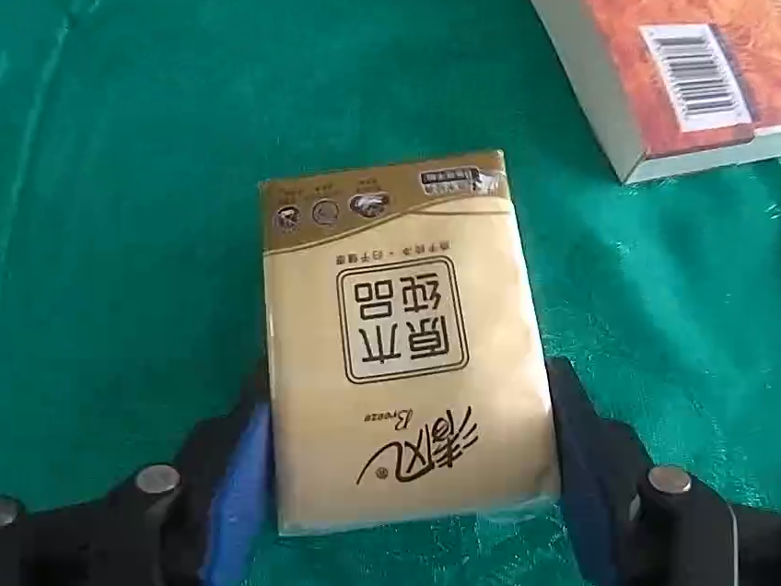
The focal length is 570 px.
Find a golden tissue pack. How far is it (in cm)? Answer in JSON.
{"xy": [410, 396], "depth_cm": 9.4}
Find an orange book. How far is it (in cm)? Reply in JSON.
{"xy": [722, 14], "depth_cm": 13.6}
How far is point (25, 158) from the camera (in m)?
0.134
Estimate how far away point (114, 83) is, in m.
0.146
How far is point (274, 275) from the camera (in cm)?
10.2
